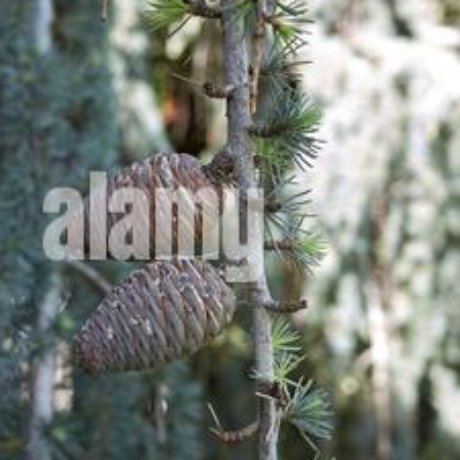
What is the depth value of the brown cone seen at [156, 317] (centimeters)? Approximately 72.5 centimeters
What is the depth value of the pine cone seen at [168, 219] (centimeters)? Approximately 74.6 centimeters
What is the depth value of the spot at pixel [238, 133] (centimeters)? Approximately 71.9 centimeters
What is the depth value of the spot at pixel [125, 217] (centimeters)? Approximately 75.9 centimeters
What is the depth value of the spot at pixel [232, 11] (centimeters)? Approximately 71.5 centimeters
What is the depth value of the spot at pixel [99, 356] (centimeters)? Approximately 73.5 centimeters
